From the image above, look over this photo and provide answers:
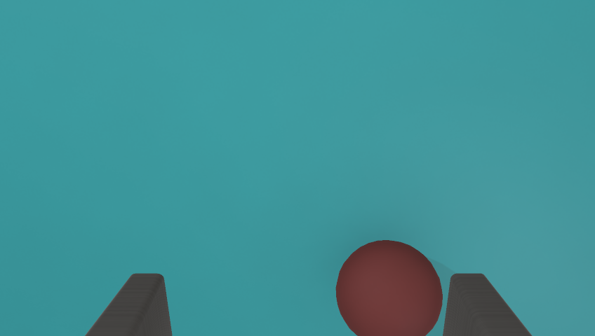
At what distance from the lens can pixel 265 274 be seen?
187mm

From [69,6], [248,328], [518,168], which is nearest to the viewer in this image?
[69,6]

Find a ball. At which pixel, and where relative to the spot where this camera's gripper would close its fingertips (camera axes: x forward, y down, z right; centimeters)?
(388,290), offset (3.1, 0.4, 2.9)

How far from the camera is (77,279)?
0.609 ft

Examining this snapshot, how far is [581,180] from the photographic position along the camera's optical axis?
0.573 feet

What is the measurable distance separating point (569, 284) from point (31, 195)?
229 mm

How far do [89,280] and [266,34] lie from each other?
0.127 metres

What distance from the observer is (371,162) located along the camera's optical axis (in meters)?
0.170

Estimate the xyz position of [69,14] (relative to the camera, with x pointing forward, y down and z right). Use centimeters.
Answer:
(14.9, -5.3, -7.8)

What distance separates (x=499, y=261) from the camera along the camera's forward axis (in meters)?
0.187

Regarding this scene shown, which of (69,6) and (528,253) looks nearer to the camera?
(69,6)

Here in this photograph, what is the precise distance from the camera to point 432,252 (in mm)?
185

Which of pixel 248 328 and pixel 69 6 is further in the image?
pixel 248 328

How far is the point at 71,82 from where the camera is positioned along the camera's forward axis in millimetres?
157

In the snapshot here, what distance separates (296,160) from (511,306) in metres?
0.119

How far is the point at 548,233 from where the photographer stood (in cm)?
18.3

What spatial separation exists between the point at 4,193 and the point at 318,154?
12.4cm

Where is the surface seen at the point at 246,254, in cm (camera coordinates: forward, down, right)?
(18.3, 3.7, -2.1)
